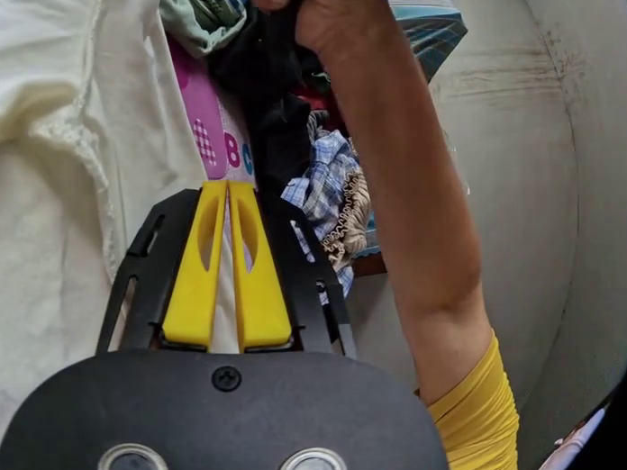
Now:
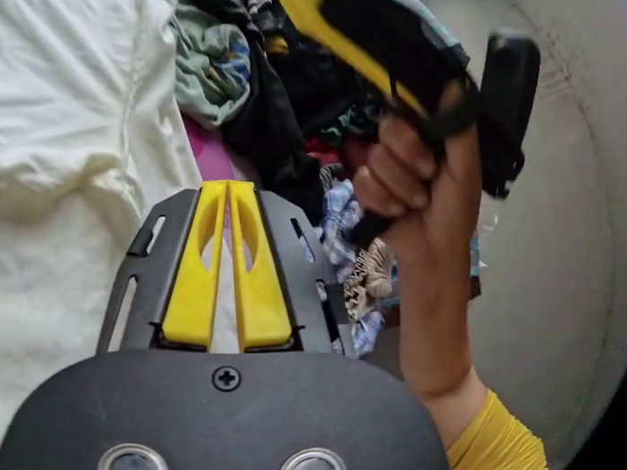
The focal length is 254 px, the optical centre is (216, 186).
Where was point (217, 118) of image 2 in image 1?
[207, 45]
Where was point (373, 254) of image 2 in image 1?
[355, 211]
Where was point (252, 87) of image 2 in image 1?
[249, 14]
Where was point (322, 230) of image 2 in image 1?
[309, 182]
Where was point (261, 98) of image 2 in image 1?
[258, 28]
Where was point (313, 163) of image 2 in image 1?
[304, 108]
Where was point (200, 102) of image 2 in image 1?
[189, 21]
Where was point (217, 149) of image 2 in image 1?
[203, 83]
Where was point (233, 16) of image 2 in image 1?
out of view
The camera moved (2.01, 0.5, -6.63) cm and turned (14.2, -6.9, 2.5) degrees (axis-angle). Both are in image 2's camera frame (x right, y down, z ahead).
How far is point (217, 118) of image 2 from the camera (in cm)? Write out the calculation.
Match in image 1: (207, 45)
Lens distortion: too large to triangulate
Depth by eye ≈ 43.5 cm
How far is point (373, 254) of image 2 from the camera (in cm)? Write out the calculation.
Match in image 1: (355, 211)
Lens distortion: too large to triangulate
Depth by eye ≈ 63.0 cm
